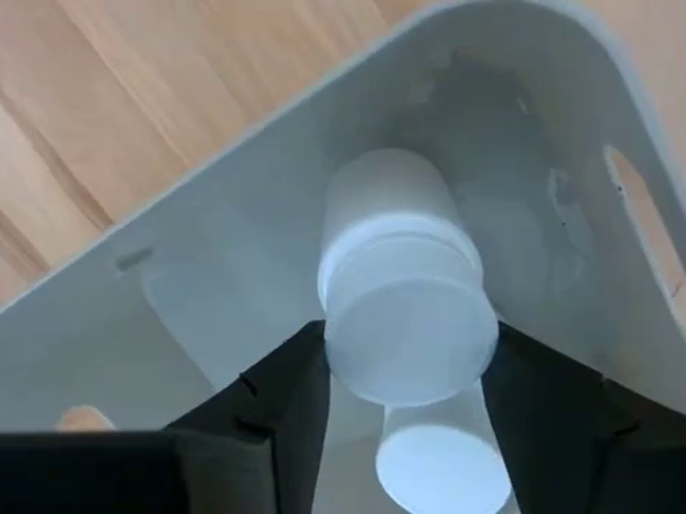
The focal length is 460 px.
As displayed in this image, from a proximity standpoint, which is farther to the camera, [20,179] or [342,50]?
[20,179]

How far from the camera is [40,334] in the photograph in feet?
0.510

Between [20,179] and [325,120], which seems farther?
[20,179]

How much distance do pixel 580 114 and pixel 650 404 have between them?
0.103m

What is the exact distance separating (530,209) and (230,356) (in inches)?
5.67

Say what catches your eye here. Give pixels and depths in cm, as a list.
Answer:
- white pill bottle (399, 286): 9.0 cm

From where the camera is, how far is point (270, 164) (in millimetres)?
172

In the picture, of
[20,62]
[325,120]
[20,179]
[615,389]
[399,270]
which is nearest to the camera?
[615,389]

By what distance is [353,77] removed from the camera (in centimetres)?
15.2

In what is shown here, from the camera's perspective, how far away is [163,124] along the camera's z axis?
178 millimetres

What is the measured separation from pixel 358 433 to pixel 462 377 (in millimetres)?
130

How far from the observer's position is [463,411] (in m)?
0.111

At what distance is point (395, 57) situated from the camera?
0.475 ft

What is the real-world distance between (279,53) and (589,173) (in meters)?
0.110

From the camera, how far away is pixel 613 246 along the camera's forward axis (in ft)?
0.504

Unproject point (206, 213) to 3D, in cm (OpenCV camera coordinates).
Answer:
(-5.5, -1.7, 18.7)

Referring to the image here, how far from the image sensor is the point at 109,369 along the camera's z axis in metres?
0.183

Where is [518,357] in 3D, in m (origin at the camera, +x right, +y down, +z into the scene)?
(0.032, 0.018, 0.082)
